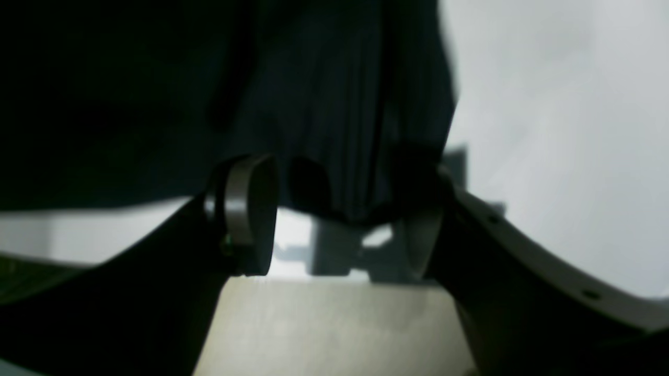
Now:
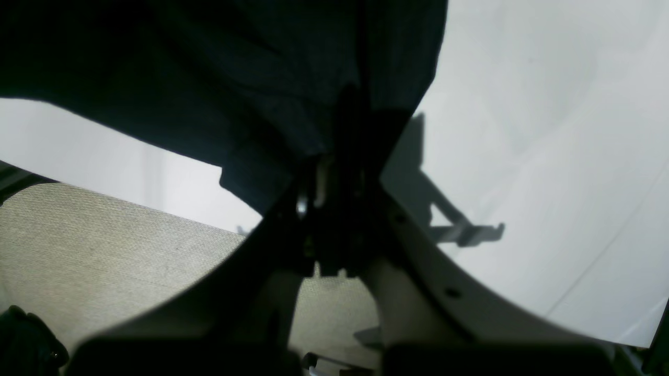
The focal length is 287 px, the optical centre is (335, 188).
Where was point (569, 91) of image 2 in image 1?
[617, 65]
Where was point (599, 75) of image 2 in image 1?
[642, 41]
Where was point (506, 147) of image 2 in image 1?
[571, 135]
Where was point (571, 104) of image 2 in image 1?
[624, 76]
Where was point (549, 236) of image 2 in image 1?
[657, 214]
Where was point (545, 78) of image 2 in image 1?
[586, 61]
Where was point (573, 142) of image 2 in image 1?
[642, 111]
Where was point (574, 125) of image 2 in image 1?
[636, 94]
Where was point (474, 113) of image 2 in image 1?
[525, 114]
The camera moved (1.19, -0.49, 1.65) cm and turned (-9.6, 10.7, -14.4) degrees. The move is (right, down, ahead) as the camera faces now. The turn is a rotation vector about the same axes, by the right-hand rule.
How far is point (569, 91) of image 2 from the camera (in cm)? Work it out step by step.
Match in image 1: (617, 65)
Lens distortion: small
With the camera's turn undone = (617, 65) rotated by (9.6, -10.7, 14.4) degrees = (564, 92)
Disparity in x = 564 − 569 = -5 px, too small to triangulate
Estimated depth ≈ 16.5 cm
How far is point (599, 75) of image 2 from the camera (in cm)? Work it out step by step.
Match in image 1: (642, 41)
Lens distortion: too large to triangulate
Estimated depth ≈ 16.2 cm
